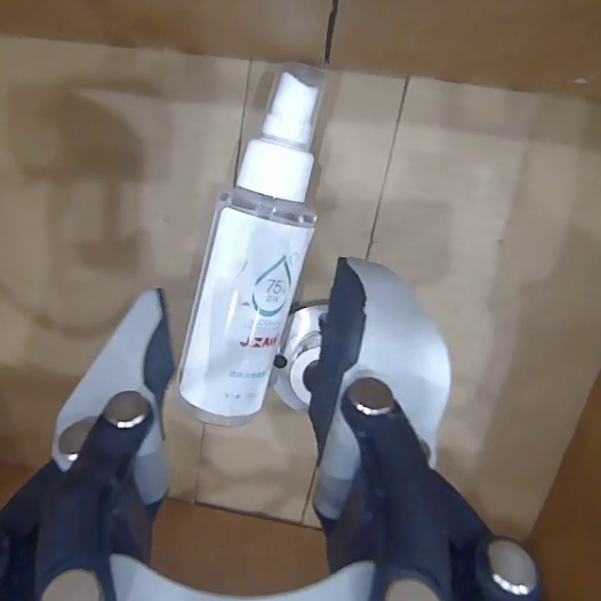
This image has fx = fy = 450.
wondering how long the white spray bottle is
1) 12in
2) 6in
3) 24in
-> 2) 6in
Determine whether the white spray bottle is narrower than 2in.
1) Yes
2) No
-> 1) Yes
